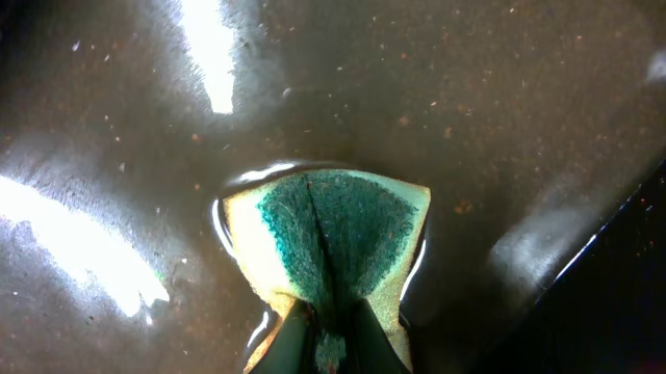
**Question:** Find the real distance, not the image one, between the black tray @ column 500, row 94 and the surface at column 165, row 169. Measure in metres. Round it. Leave out the unit.
**Answer:** 0.10

**Question:** How far does the camera sit from the surface at column 165, row 169 in metres? Round it. Leave out the unit.
**Answer:** 0.10

**Question:** How far does the camera sit from the black tray @ column 500, row 94 in metres? Round it. Leave out the unit.
**Answer:** 0.10

